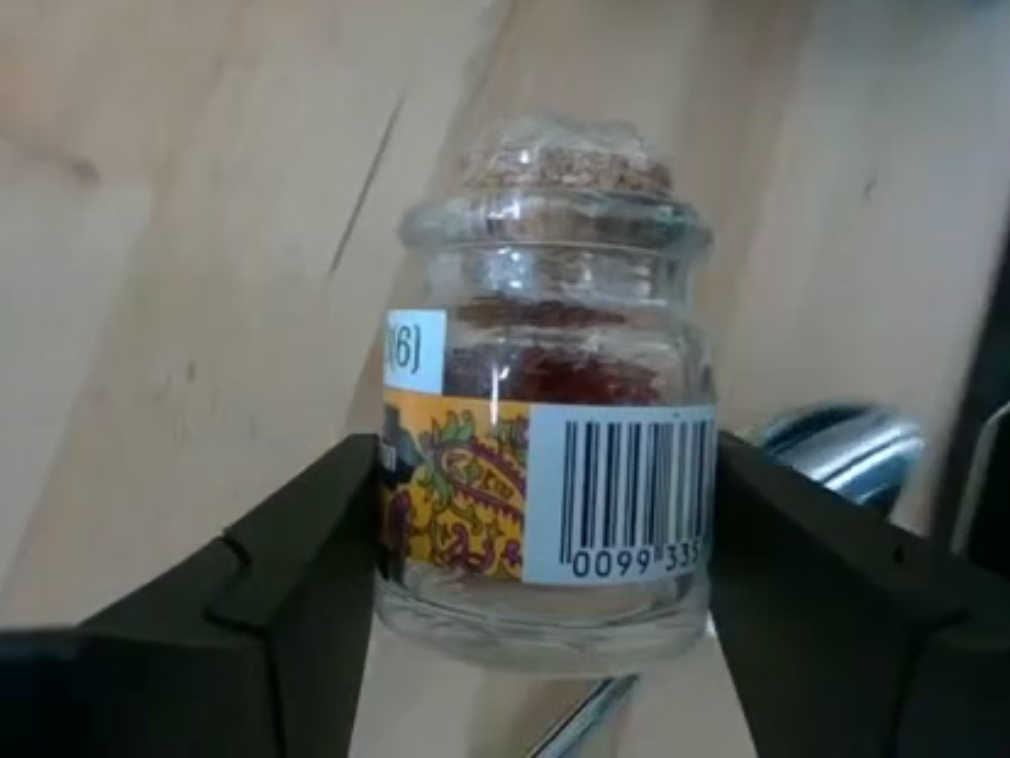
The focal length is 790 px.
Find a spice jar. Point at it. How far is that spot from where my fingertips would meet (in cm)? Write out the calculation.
Where the fingertips would meet: pixel (541, 465), depth ~ 11.0 cm
Spice jar: pixel (550, 400), depth ~ 7.9 cm
Ahead = object depth - fingertip depth = 7.9 - 11.0 = -3.1 cm
Right of the fingertips ~ -0.2 cm
Down from the fingertips ~ -1.2 cm
Total distance = sqrt(ahead**2 + right**2 + down**2) = sqrt((-3.1)**2 + (-0.2)**2 + (-1.2)**2) = 3.3 cm
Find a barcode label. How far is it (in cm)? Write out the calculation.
Position in the image: (620, 461)
Edges: (620, 408), (620, 581)
Size in the image = 581 - 408 = 173 px
Actual size ~ 1.7 cm
Depth = focal length * actual size / size in the image = 790 * 1.7 / 173 = 7.8 cm
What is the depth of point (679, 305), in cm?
8.9
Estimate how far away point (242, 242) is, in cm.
14.4
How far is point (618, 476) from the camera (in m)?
0.08
